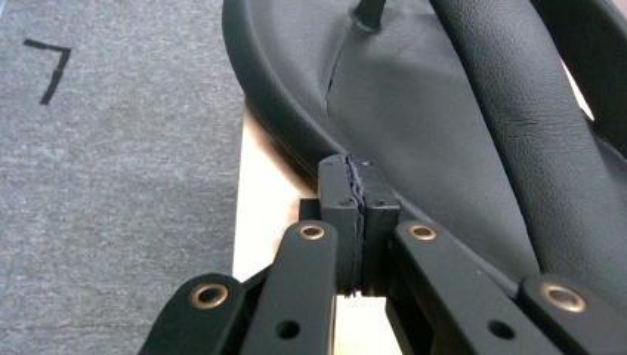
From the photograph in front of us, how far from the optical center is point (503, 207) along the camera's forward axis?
0.483ft

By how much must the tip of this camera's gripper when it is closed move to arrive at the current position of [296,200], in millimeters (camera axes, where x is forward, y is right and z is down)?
(10, -16, 7)

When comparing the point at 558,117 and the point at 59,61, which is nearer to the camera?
the point at 558,117

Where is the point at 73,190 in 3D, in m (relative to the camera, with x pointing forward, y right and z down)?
(0.676, -0.511, 0.026)

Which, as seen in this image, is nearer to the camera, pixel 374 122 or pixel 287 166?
pixel 287 166

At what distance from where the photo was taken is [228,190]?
0.749m

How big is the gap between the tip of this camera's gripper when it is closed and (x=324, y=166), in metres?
0.016

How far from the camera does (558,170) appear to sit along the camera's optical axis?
96mm

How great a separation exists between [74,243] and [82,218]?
0.052m

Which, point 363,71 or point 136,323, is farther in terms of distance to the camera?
point 136,323

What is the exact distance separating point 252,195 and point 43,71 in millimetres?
905

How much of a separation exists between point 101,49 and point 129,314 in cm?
63.2

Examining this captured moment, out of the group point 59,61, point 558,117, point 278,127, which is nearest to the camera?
point 558,117

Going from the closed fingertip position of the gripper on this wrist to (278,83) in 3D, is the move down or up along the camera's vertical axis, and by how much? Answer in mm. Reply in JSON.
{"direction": "up", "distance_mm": 39}

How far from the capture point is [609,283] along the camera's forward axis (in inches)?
3.60

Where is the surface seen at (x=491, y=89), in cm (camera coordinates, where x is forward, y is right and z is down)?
(10.2, 5.7, -2.8)

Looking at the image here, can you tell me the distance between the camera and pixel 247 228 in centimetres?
11.4

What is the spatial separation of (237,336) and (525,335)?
1.73 inches

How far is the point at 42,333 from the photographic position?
1.932 ft

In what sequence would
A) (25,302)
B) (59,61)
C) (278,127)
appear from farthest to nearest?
(59,61) > (25,302) > (278,127)

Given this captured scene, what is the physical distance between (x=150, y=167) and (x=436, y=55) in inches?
27.49

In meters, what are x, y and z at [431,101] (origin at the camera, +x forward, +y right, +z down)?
(0.176, 0.065, -0.042)

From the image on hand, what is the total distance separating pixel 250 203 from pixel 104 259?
68.3 cm

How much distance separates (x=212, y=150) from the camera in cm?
77.1

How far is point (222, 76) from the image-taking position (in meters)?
0.844

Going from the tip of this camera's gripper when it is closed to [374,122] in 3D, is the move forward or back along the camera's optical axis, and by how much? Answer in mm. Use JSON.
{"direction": "forward", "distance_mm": 53}

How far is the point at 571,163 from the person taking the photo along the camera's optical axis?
3.78 inches
